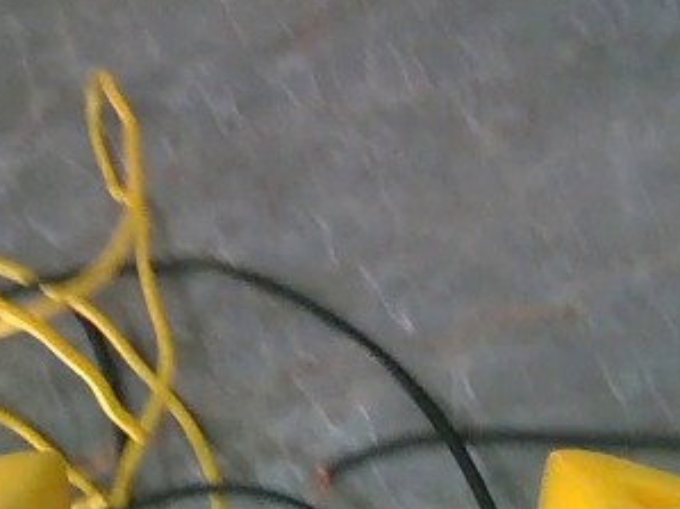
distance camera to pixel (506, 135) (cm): 20.6
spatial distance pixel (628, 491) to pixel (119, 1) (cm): 19.9
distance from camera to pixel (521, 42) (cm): 20.7
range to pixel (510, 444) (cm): 20.0
